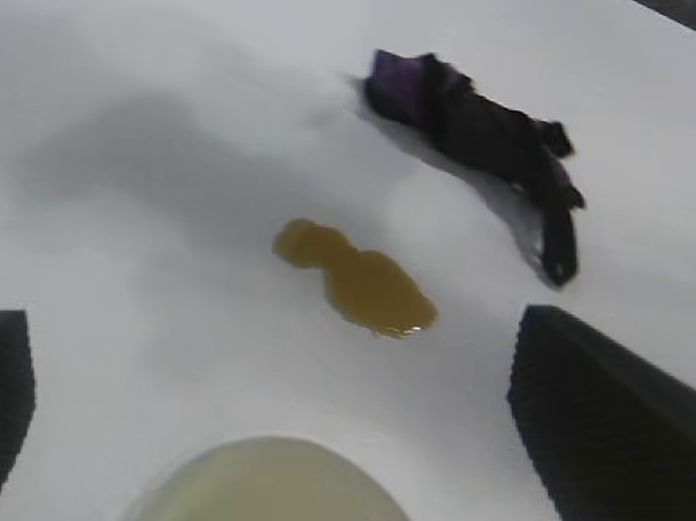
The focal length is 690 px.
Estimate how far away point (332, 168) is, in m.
0.33
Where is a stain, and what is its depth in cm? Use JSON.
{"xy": [368, 288], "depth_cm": 27.6}
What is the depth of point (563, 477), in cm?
10.7
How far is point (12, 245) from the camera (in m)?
0.25
